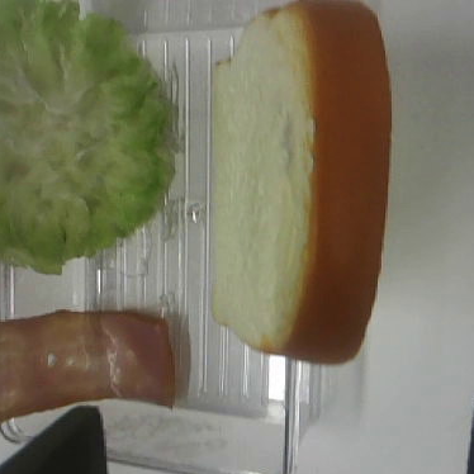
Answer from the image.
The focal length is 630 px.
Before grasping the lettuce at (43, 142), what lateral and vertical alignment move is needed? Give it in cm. left by 9.7 and up by 3.0
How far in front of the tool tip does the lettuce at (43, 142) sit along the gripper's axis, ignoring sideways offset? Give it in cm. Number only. 17.5
